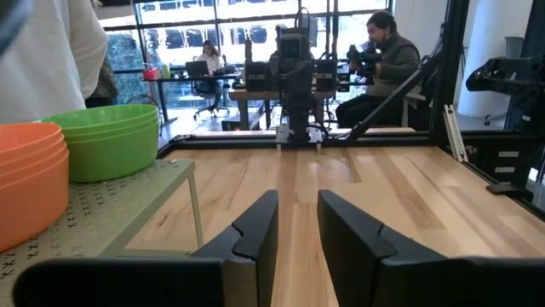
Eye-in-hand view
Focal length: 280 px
> Along the approach axis, how far is the green mini bowl at (114, 132) ahead of the jaws?
[A] 14.8 cm
[B] 8.6 cm
[A]
> Would lining up on the orange bowl at (35, 196) mean heading right?
[A] Yes
[B] No
[B]
> Could you estimate how far the orange bowl at (35, 196) is from the camera?
[A] 18.3 cm
[B] 5.4 cm
[C] 9.9 cm
[A]
> Work out how far left or right the green mini bowl at (114, 132) is from the claw.
[A] 15.9 cm right
[B] 15.9 cm left
[B]
